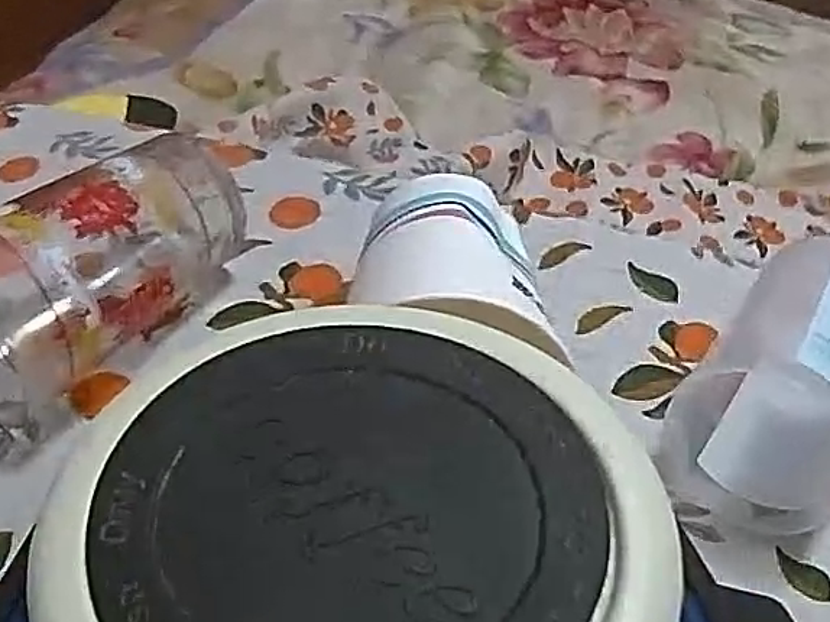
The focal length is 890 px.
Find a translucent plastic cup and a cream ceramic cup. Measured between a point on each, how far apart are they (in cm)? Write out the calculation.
Translucent plastic cup: pixel (100, 258), depth ≈ 26.1 cm
Cream ceramic cup: pixel (357, 572), depth ≈ 8.2 cm
Gap across the image ≈ 8.5 cm
Depth gap = 26.1 − 8.2 = 17.9 cm
Total distance = √(gap across the image² + depth gap²) = √(8.5² + 17.9²) = 19.8 cm
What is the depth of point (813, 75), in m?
1.06
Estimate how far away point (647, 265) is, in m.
0.33
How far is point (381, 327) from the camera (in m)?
0.10
